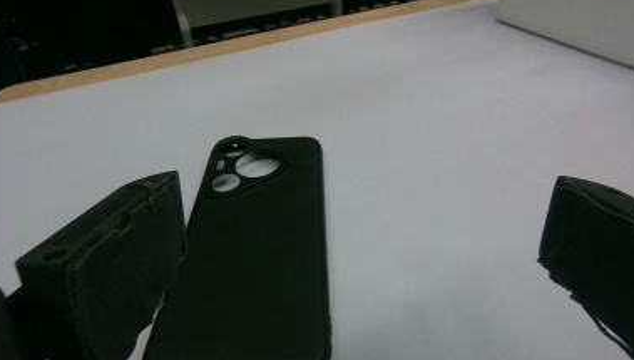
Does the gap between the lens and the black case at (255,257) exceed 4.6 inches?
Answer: Yep.
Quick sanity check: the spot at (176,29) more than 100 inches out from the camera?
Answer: Nope.
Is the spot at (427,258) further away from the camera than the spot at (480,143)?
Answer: Nope.
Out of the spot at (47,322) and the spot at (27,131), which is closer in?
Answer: The spot at (47,322).
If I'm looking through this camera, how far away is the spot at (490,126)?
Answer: 11.1 inches.
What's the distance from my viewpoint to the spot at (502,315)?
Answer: 6.5 inches.
